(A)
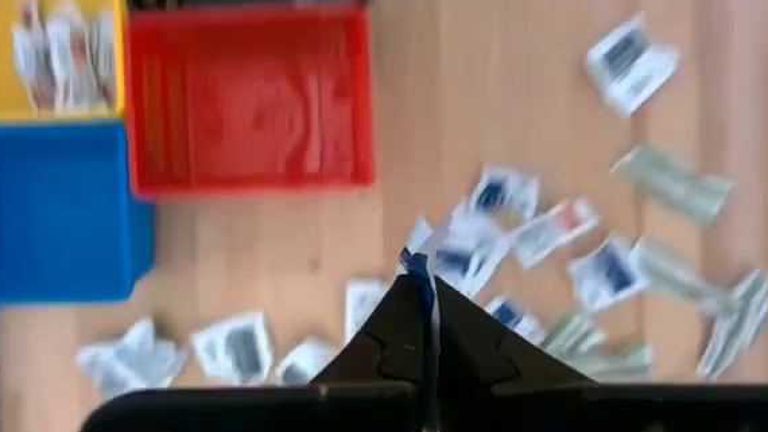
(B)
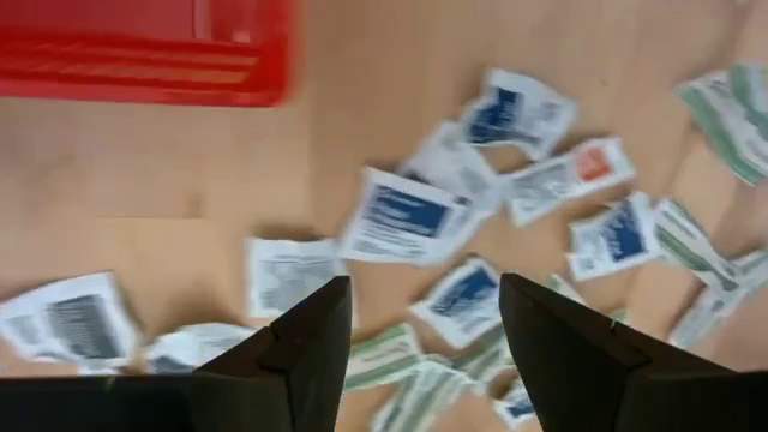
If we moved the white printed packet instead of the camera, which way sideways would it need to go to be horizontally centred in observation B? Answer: left
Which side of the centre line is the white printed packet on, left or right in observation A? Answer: right
